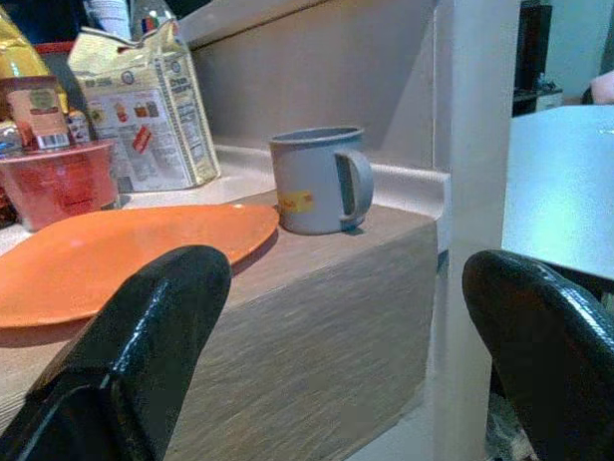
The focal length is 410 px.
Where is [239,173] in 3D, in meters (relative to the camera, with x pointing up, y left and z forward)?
(0.087, 0.102, 0.619)

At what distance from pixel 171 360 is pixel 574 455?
7.0cm

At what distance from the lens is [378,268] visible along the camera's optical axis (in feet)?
1.008

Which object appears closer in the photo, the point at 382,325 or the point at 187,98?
the point at 382,325

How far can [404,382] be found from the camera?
1.260 ft

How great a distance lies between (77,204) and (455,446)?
20.50 inches

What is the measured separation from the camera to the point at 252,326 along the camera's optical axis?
9.87 inches

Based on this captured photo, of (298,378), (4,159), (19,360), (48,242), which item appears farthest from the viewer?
(4,159)

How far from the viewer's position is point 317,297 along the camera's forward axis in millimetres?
277

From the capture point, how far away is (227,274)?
0.104 m

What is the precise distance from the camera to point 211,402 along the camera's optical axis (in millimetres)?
251

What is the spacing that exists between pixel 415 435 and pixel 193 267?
432 mm

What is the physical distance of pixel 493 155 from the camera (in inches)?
14.01

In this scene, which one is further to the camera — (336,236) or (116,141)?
(116,141)

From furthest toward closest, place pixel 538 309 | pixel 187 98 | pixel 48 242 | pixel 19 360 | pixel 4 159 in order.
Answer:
pixel 187 98
pixel 4 159
pixel 48 242
pixel 19 360
pixel 538 309

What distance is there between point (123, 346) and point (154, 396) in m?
0.012

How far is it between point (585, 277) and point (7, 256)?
516 millimetres

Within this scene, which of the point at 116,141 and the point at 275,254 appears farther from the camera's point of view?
the point at 116,141

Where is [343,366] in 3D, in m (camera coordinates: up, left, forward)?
(-0.107, -0.029, 0.319)

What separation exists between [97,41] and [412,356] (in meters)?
0.550

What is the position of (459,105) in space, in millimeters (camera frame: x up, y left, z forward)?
(99, -120, 318)

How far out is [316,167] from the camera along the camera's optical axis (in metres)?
0.310

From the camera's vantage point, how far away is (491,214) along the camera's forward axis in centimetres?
38.1
